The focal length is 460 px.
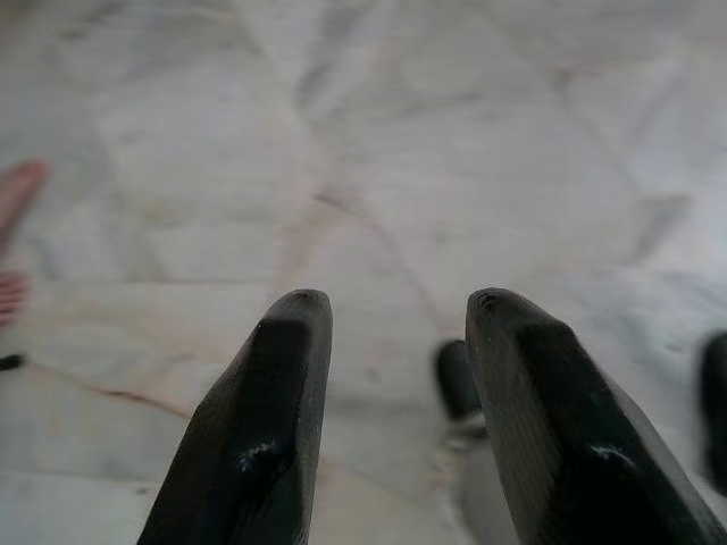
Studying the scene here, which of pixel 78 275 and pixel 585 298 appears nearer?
pixel 585 298

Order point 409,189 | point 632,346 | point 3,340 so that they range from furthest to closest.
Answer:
point 3,340, point 409,189, point 632,346

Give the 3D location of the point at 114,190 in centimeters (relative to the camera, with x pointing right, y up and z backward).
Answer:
(-45.8, 14.8, -83.0)

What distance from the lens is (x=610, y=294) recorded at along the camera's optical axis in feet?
2.014

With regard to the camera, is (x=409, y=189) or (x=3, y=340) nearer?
(x=409, y=189)

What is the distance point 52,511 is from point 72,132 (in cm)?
68.8

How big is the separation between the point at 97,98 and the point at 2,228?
29.8cm

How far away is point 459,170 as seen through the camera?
75.8 cm

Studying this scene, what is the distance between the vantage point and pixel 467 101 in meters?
0.781

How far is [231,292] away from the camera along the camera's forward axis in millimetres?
763

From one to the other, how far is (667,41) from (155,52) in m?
0.917

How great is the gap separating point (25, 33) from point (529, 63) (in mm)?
991

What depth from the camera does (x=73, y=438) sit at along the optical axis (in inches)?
31.65

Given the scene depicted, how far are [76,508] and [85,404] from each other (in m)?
0.176

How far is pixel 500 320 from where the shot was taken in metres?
0.081

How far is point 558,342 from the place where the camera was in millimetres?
69

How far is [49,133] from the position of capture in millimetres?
882

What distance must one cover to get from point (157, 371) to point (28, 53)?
0.704m

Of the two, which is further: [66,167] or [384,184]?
[66,167]

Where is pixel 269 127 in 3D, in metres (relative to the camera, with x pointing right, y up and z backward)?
(-0.166, 0.246, -0.787)

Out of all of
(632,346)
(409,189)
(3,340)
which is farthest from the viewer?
(3,340)

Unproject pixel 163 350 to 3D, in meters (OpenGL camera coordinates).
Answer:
(-0.346, -0.134, -0.780)

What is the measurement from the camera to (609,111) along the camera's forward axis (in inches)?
30.32
